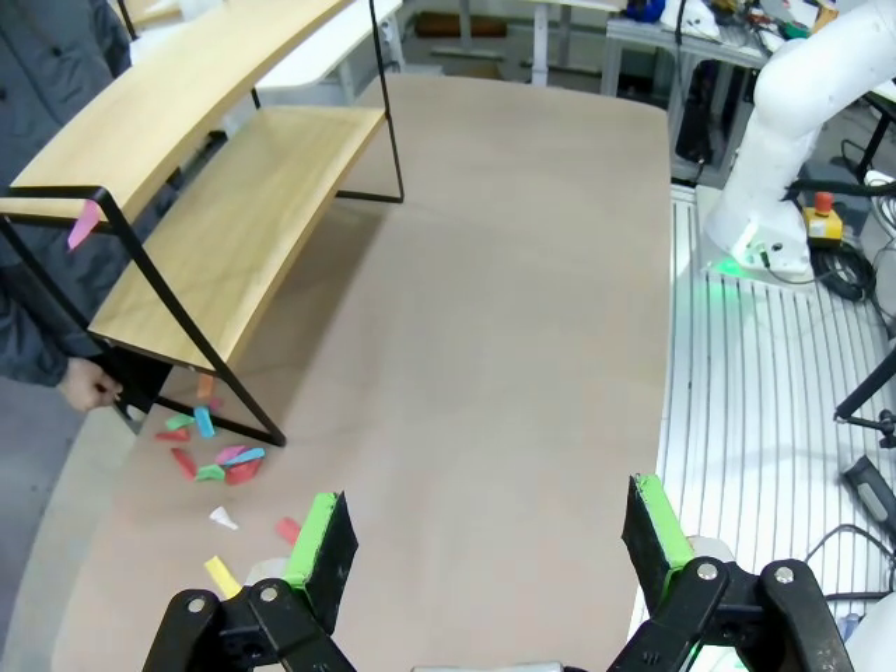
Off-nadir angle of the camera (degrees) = 34 degrees
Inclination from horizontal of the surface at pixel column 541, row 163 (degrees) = 0 degrees
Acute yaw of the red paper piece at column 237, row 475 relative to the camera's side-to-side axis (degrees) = 23 degrees
